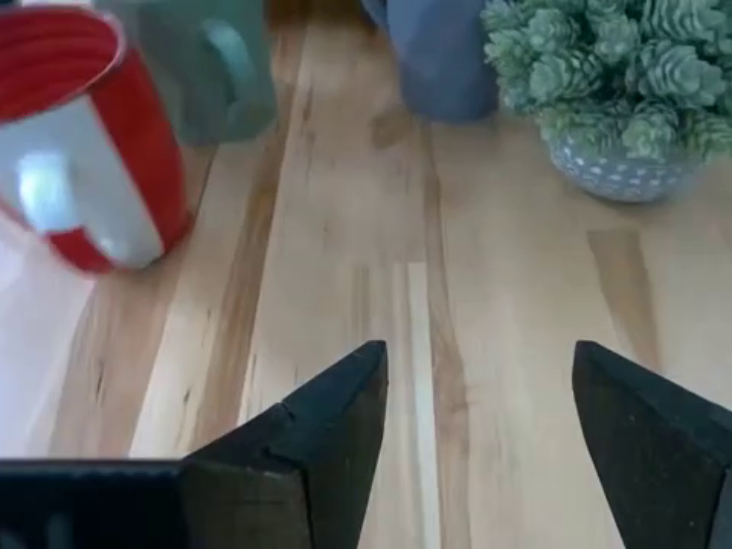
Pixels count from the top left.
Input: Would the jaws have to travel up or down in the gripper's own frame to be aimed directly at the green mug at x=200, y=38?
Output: Up.
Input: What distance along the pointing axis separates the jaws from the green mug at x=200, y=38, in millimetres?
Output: 189 millimetres.
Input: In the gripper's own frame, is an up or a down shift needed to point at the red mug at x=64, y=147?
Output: Up.
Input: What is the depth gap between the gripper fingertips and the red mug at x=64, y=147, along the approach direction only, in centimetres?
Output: 9.6 centimetres.
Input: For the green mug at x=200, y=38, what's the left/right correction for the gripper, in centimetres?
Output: Left: 13.9 centimetres.
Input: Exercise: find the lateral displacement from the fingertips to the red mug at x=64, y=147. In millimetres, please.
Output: Left: 155 millimetres.
